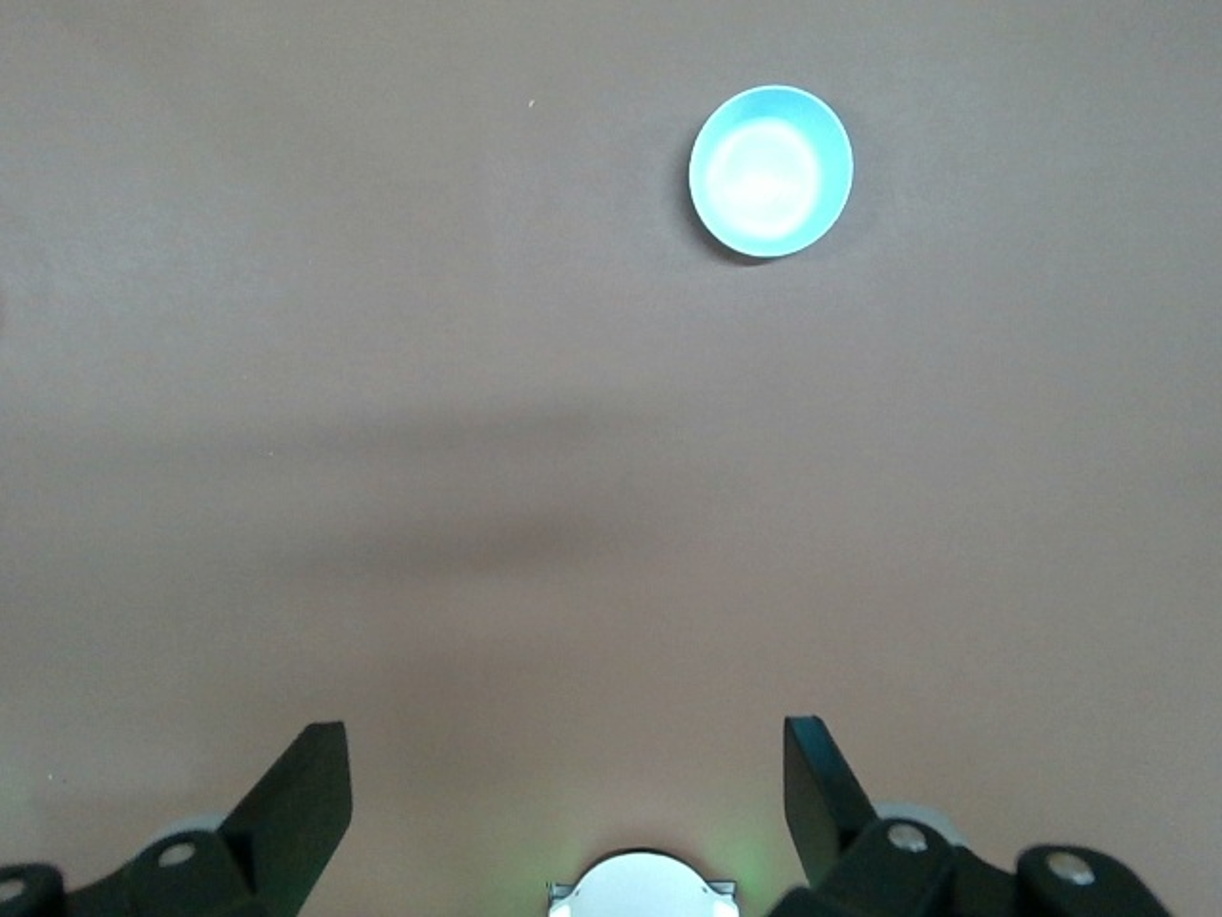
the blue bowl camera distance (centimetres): 58
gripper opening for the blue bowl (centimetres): 12
